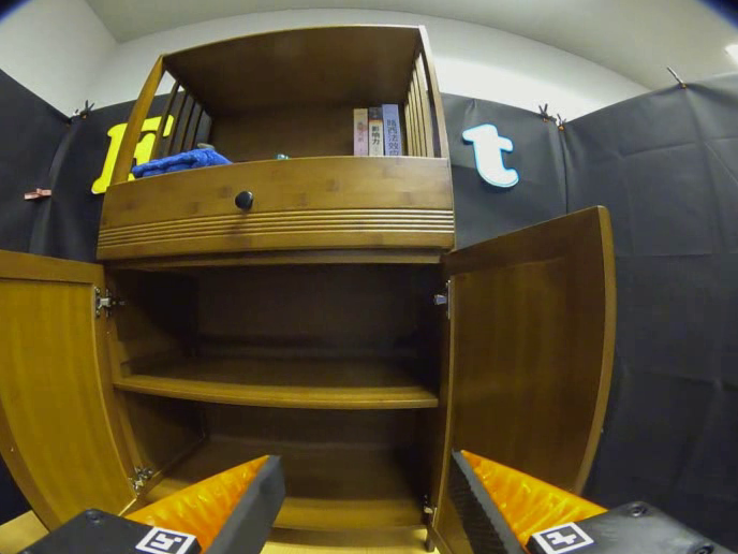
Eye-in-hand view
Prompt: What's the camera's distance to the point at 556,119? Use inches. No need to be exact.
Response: 44 in

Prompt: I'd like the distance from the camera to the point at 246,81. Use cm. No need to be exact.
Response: 68 cm

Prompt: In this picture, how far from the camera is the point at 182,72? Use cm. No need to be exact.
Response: 58 cm

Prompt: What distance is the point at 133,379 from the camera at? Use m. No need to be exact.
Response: 0.48 m

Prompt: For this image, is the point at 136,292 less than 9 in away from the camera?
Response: No

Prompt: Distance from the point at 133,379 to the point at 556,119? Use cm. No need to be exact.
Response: 164 cm

